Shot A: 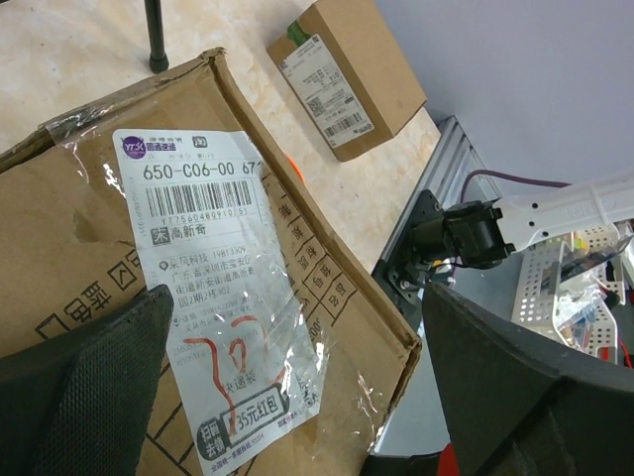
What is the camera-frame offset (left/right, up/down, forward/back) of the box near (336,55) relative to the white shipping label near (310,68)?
0.029m to the right; 0.004m up; 0.031m back.
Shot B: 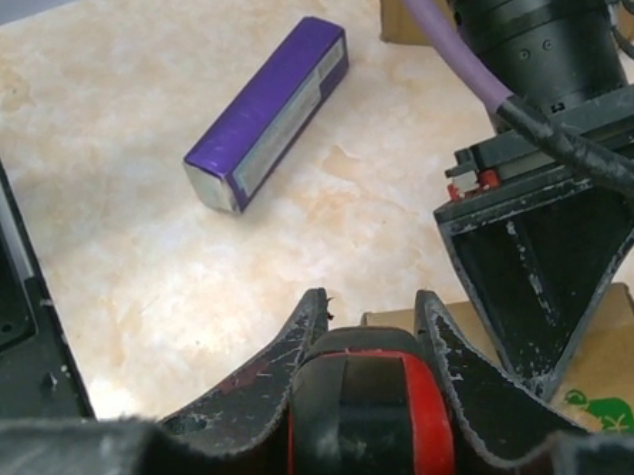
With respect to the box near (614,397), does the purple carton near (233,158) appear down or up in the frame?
Up.
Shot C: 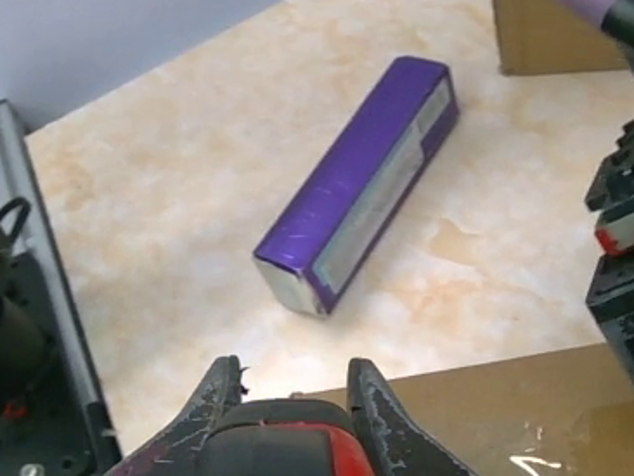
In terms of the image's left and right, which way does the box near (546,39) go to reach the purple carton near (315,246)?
Left.
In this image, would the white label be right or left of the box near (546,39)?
Left.
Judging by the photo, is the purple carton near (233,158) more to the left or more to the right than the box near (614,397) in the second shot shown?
Left.
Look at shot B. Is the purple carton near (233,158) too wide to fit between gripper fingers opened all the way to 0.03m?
Yep.
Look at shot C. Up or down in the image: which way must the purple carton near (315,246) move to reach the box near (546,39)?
Up.
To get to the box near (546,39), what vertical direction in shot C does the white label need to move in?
Up.
